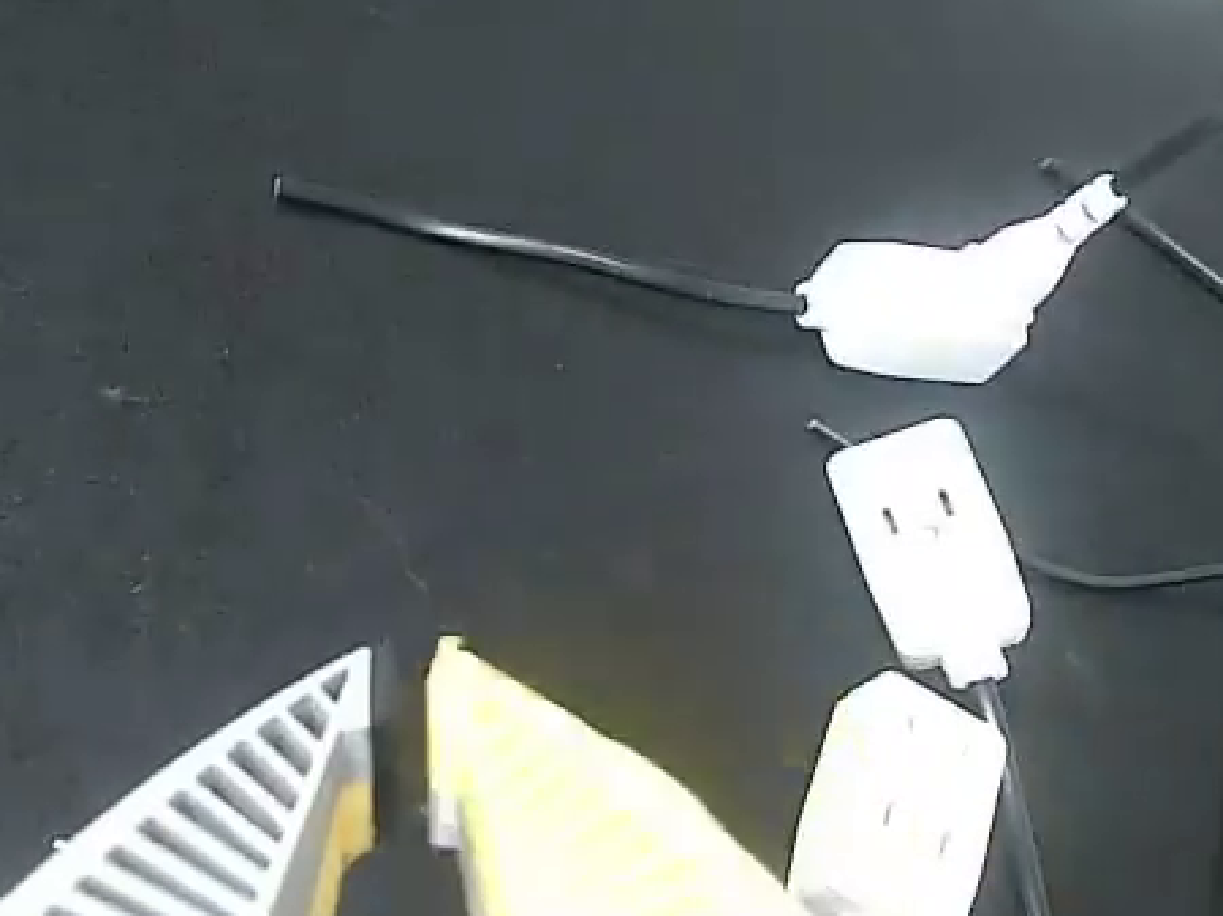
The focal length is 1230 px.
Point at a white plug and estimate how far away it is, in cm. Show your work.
Location: (917, 504)
Edges: (892, 437), (982, 682)
Apparent size = sqrt((982 - 892)^2 + (682 - 437)^2) = 261 px
Physical size: about 5.5 cm
Distance = focal length * physical size / apparent size = 1230 * 5.5 / 261 = 25.9 cm
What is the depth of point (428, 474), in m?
0.27
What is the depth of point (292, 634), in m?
0.24
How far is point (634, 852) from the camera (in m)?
0.09
